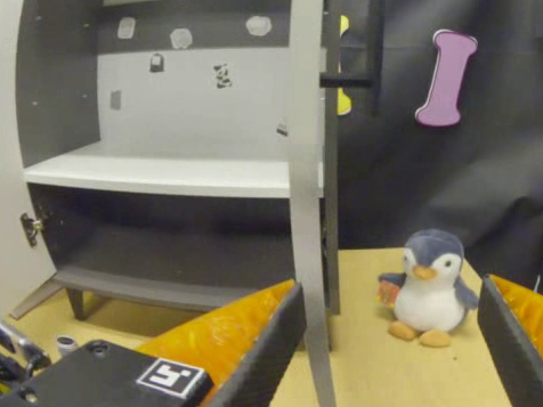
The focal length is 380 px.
Tell me by how much the point at column 394, row 182 is farther from the camera than the point at column 251, row 324.
[A] 763 mm
[B] 5872 mm
[C] 1507 mm
[D] 2975 mm
-> [A]
Given the point at column 219, row 327 and the point at column 130, row 9, return the one farther from the camera.
[A] the point at column 130, row 9
[B] the point at column 219, row 327
-> [A]
Is the point at column 437, row 73 set back farther from the camera than the point at column 162, row 72?
[A] Yes
[B] No
-> [A]
At what distance from the camera does the point at column 443, row 334 appear?
[A] 1107 mm
[B] 540 mm
[C] 2271 mm
[D] 263 mm
-> [B]
